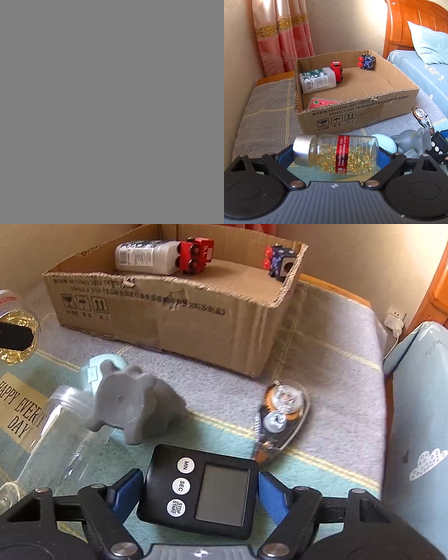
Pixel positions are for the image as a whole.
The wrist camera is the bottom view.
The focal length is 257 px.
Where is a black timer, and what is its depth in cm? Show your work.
Location: (199, 491)
Endpoints: (144, 482), (255, 502)
Size in the image = sqrt((255 - 144)^2 + (502 - 482)^2) = 113 px
Physical size ≈ 6.0 cm
Depth = focal length * physical size / size in the image = 257 * 6.0 / 113 = 13.6 cm
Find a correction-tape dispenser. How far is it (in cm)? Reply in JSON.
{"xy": [282, 413], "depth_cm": 19.2}
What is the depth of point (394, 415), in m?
0.668
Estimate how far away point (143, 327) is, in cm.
22.0
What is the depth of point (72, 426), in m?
0.150
